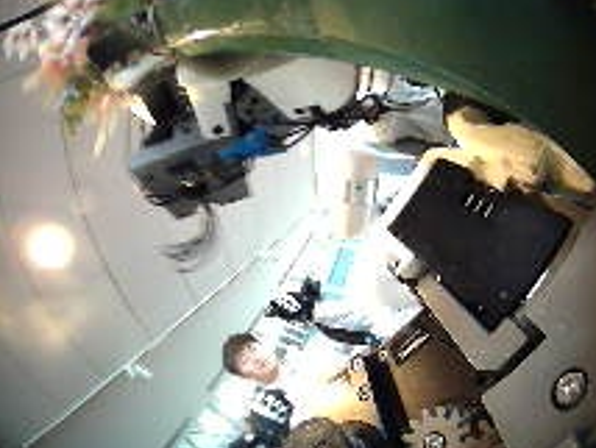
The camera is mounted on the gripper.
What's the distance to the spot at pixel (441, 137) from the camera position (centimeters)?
About 89 centimeters.
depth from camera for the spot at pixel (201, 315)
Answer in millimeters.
1966 millimeters from the camera.
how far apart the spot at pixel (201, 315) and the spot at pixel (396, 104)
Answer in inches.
Approximately 95 inches.
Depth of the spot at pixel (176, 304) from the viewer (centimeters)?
173 centimeters or so.
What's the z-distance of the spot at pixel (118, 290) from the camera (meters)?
1.23 meters, roughly.
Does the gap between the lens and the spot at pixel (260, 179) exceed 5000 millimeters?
no
